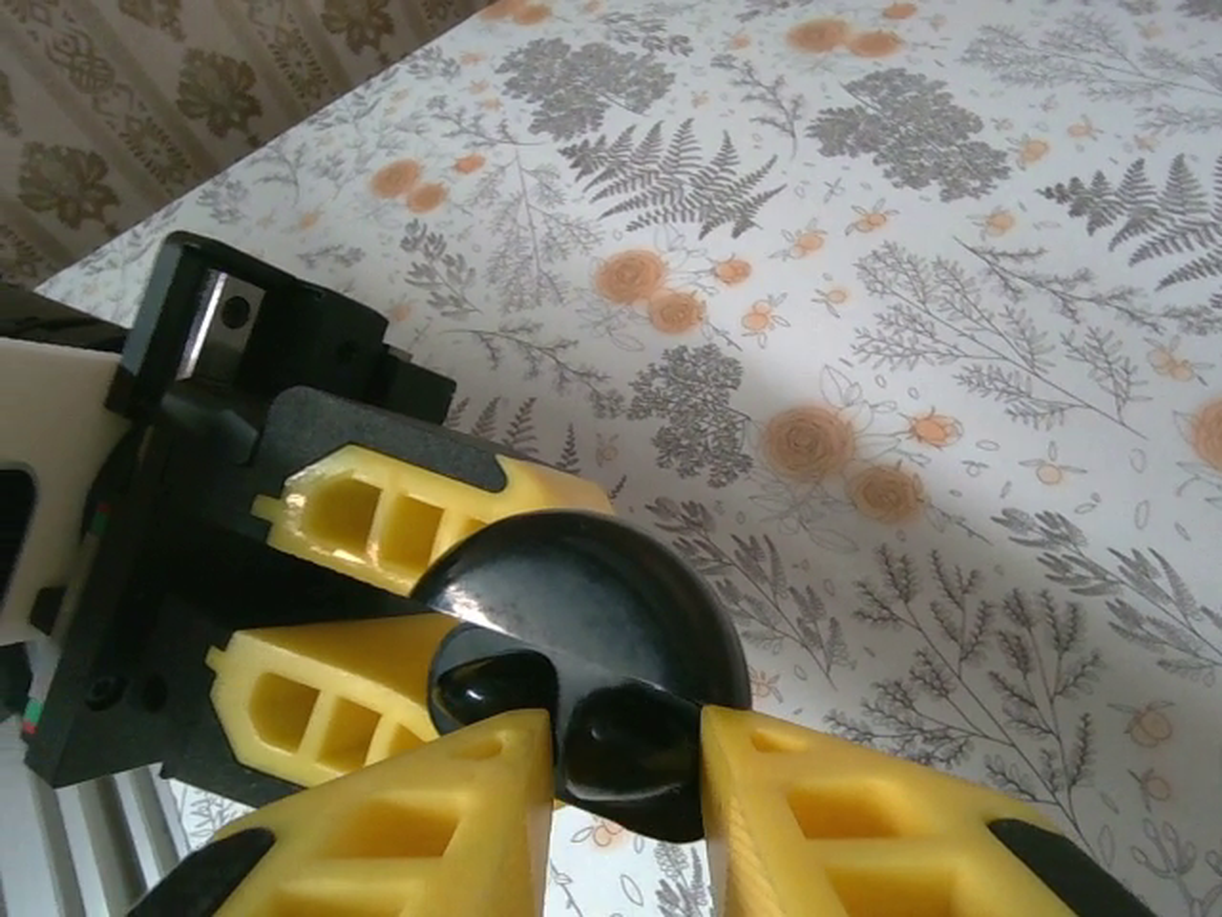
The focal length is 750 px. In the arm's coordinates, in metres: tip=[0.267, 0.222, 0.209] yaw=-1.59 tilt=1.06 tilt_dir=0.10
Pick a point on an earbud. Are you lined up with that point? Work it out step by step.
Earbud: pixel (621, 736)
Spot straight below the gripper: (626, 742)
Error right in the image ≈ 0.000 m
Error up in the image ≈ 0.000 m
Image right, in the arm's axes = (cos(yaw), sin(yaw)) = (cos(-1.59), sin(-1.59)) = (-0.019, -1.000)
Image up, in the arm's axes = (-sin(yaw), cos(yaw)) = (1.000, -0.019)
Move = error right × image right + error up × image up = 0.000 × (-0.019, -1.000) + 0.000 × (1.000, -0.019) = (0.000, 0.000) m
New position = tip + move = (0.267, 0.222) + (0.000, 0.000) = (0.267, 0.222) m
Length of the move = √(0.000² + 0.000²) = 0.000 m
Lined up (within 0.02 m)? 0.000 < 0.02, so yes
